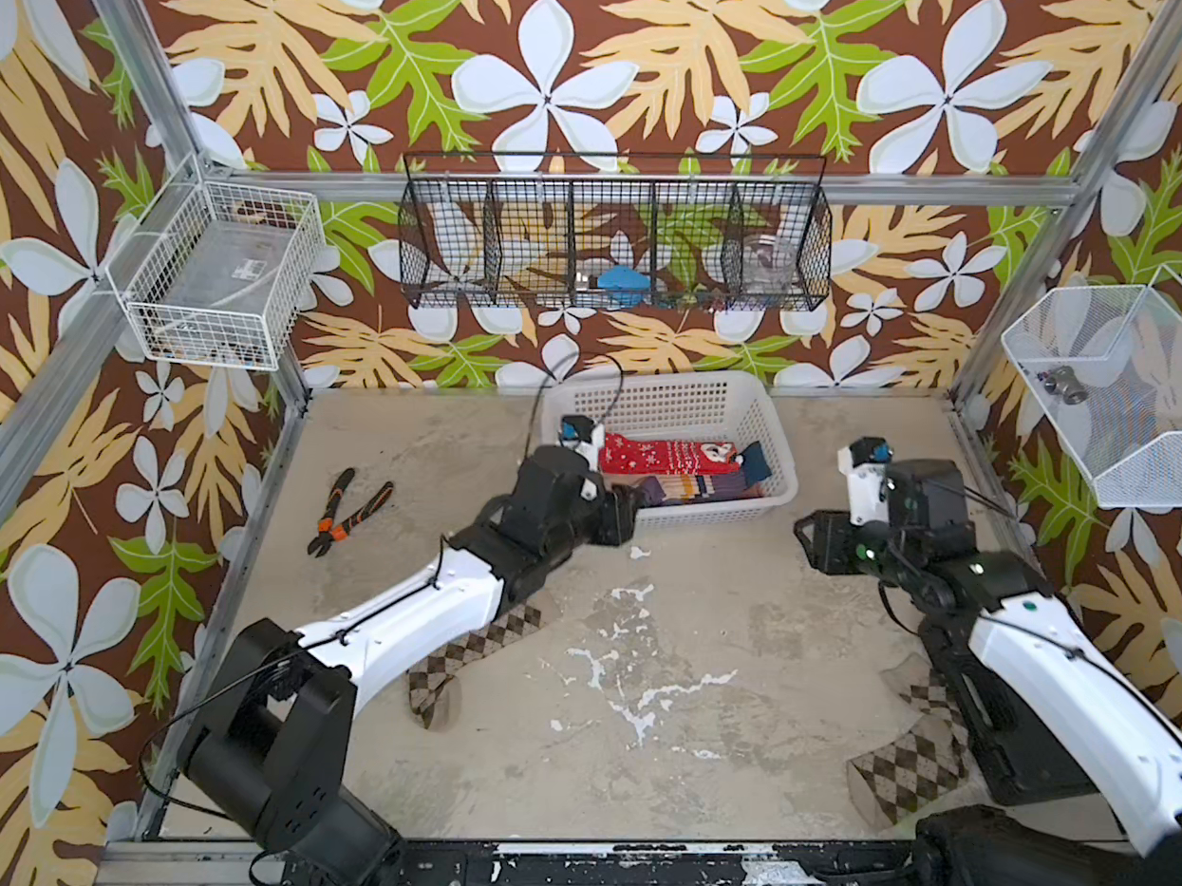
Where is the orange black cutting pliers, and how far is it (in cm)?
(327, 531), 103.4 cm
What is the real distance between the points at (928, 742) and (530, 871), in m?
0.500
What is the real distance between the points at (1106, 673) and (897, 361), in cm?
82.2
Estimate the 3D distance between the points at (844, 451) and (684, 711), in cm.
38.3
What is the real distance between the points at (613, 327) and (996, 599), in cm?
75.3
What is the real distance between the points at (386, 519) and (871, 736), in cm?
73.6
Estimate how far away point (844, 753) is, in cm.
85.0
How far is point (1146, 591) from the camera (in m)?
0.850
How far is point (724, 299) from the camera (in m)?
0.958
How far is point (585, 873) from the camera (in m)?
0.767
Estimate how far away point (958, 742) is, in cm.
82.7
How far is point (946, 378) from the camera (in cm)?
125.2
